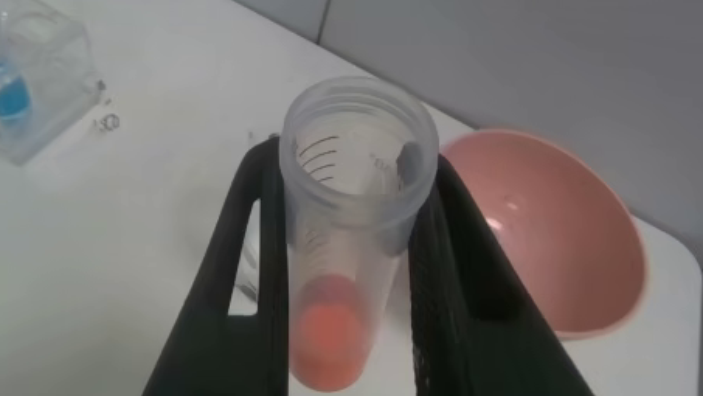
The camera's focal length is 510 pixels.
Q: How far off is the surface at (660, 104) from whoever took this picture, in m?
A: 0.388 meters.
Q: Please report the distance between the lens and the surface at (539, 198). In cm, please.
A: 39.3 centimeters.
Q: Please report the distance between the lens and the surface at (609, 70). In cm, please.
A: 38.5 centimeters.
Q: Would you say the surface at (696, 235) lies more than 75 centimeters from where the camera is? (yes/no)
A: No.
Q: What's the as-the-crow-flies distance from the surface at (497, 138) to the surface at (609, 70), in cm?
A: 9.9 centimeters.
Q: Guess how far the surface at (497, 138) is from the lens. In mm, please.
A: 372 millimeters.
